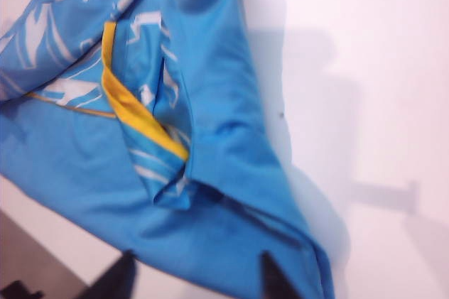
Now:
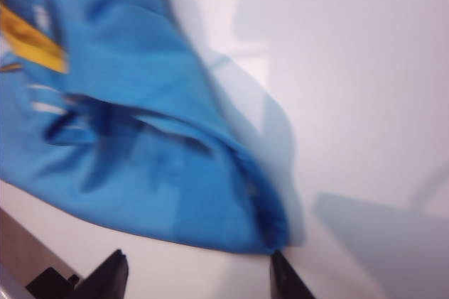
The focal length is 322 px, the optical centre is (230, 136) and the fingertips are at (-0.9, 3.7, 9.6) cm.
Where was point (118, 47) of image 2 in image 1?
[240, 160]
